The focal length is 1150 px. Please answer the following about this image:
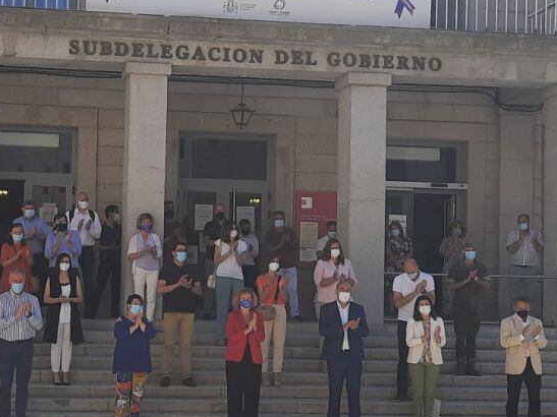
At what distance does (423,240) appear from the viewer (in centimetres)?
2041

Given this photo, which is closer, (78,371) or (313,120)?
(78,371)

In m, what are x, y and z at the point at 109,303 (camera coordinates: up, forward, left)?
(-1.52, 18.28, 2.70)

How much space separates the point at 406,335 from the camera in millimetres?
14646

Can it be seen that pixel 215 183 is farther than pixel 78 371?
Yes

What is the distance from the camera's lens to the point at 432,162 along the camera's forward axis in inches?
809

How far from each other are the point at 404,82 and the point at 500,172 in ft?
8.28

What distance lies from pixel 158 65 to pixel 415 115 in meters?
5.55

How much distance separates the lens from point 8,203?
1897 cm

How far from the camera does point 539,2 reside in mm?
20262

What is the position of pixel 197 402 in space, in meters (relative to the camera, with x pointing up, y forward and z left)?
(-2.47, 14.71, 1.04)

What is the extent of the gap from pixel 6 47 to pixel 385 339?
682 centimetres

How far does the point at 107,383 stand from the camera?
14.9m

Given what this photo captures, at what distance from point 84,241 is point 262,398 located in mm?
3543

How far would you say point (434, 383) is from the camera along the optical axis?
47.4 ft

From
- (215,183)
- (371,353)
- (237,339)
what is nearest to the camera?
(237,339)

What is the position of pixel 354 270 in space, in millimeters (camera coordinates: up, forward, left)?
(-889, 16835, -1098)

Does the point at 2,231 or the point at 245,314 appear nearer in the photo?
the point at 245,314

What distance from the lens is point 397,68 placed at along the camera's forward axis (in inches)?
677

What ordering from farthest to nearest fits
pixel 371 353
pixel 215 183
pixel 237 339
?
pixel 215 183 → pixel 371 353 → pixel 237 339

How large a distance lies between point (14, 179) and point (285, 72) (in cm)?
515

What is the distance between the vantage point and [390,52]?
17.1 m

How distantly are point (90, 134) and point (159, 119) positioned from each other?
295cm
